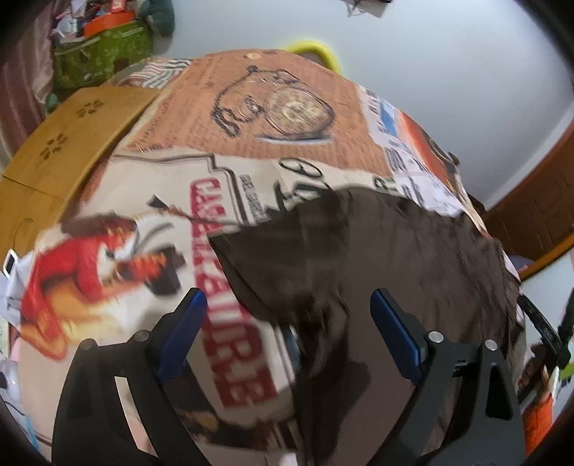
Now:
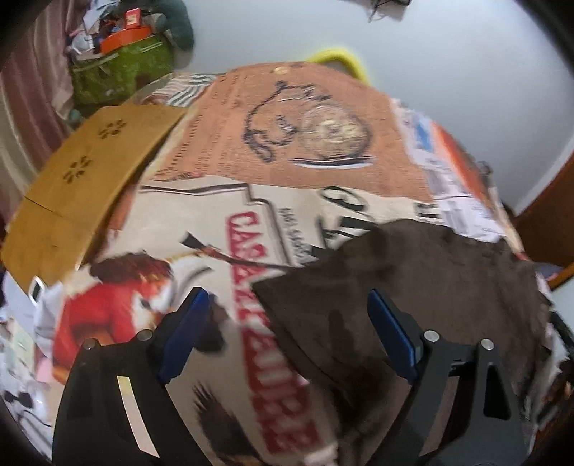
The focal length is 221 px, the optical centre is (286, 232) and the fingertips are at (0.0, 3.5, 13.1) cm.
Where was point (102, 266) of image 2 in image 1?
[73, 224]
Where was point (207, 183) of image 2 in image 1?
[175, 153]
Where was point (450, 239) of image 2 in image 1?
[407, 209]
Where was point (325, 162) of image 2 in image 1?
[287, 138]
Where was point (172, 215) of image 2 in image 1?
[140, 180]
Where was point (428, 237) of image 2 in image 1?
[384, 205]
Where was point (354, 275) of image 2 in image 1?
[307, 232]
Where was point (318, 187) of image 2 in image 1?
[278, 158]
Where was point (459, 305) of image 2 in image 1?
[417, 266]
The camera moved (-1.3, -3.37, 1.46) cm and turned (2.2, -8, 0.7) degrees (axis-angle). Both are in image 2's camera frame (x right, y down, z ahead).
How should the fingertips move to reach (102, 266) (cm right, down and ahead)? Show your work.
Same point in image 1: (73, 224)
Lens distortion: too large to triangulate
Depth by eye ~ 16.2 cm
Right of the camera ~ -18.6 cm
Down from the camera ~ 3.4 cm
Offset = (right, down, depth) - fingertips = (-18.6, 3.4, 16.2) - (0.0, 3.5, 13.1) = (-18.6, -0.1, 3.1) cm
Between the fingers? no
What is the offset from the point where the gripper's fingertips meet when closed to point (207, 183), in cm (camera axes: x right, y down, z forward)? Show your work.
Same point in image 1: (175, 153)
Lens distortion: too large to triangulate
Depth by eye ~ 28.3 cm
Right of the camera ~ -10.8 cm
Down from the camera ~ -6.7 cm
Offset = (right, down, depth) - fingertips = (-10.8, -6.7, 28.3) - (0.0, 3.5, 13.1) = (-10.8, -10.2, 15.2) cm
Between the fingers? no
